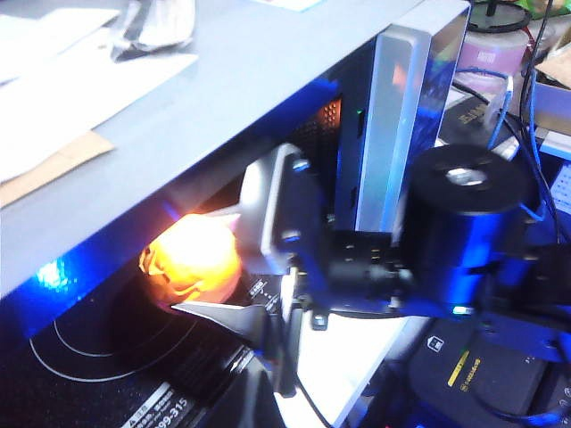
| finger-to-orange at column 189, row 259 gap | 207 mm |
